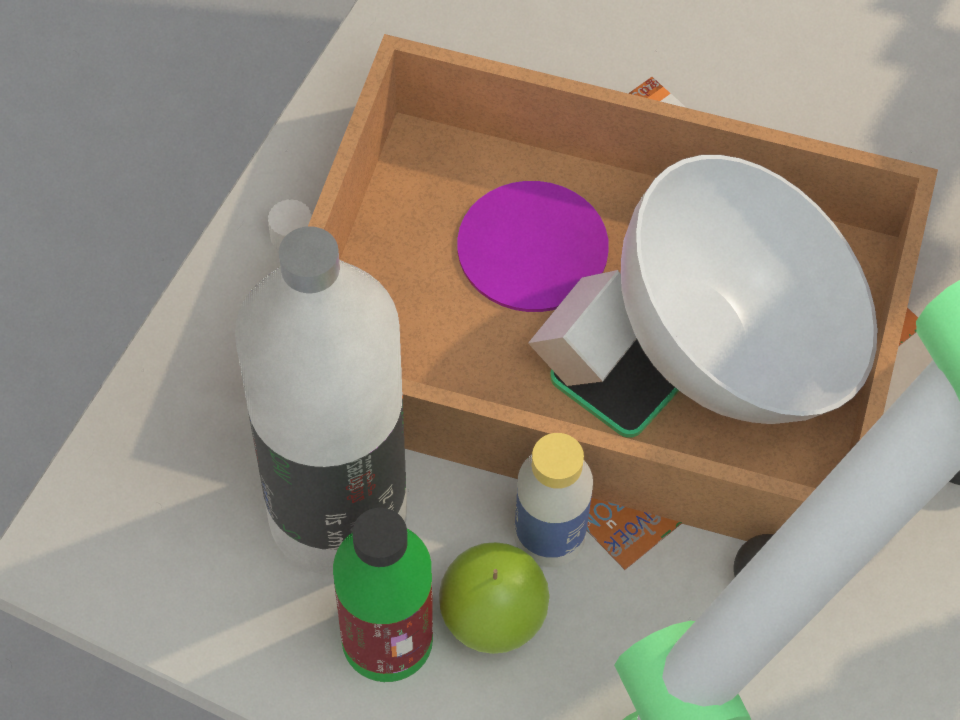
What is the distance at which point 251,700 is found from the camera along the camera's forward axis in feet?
4.088

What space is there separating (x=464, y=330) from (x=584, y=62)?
0.786 feet

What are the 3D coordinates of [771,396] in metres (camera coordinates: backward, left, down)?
(-1.319, -0.186, 0.023)

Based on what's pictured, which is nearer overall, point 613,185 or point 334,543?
point 334,543

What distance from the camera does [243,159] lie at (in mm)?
2352

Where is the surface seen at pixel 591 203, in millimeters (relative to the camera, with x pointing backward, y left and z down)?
(-1419, -77, -108)

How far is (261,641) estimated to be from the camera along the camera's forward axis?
1264 millimetres

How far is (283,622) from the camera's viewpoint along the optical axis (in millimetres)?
1270

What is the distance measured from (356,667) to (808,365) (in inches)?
13.82

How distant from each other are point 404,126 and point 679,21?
0.724 ft

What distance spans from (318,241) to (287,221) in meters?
0.352

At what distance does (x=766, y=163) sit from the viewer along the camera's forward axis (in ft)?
4.528

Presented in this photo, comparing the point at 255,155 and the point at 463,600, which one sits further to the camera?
the point at 255,155

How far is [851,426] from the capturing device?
1.338 metres

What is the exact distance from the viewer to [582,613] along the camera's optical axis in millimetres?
1276

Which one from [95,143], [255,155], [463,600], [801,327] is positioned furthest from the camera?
[95,143]

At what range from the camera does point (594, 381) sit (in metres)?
1.309
